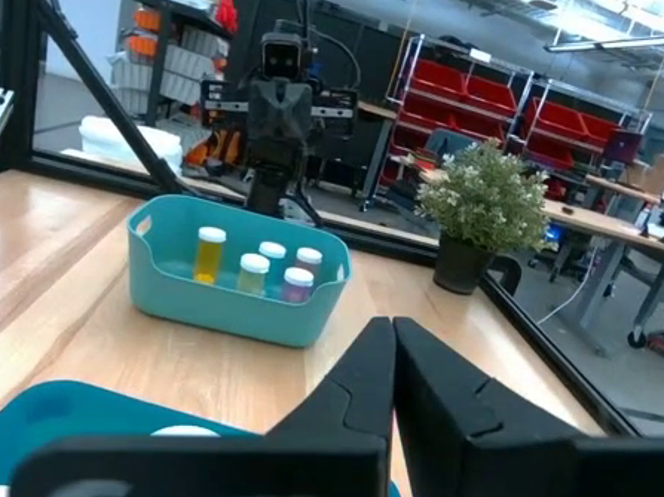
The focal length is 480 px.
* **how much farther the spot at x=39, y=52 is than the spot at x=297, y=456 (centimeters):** 62
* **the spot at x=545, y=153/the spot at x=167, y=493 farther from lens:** spot at x=545, y=153
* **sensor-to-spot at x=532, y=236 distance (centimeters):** 63
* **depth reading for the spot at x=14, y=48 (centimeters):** 63
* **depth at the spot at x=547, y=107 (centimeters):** 454
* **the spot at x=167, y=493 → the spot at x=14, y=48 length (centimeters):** 77
